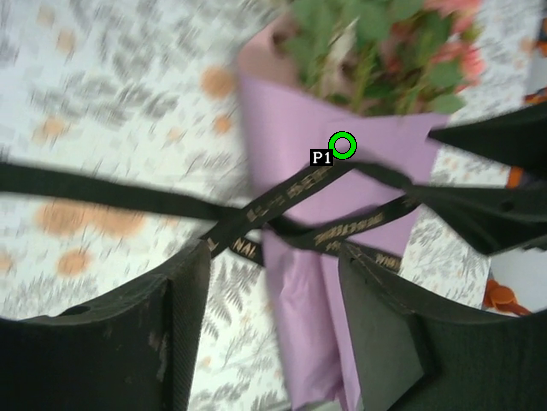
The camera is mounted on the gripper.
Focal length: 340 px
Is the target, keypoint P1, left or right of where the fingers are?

Right

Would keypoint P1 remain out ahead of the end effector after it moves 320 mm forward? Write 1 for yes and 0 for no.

0

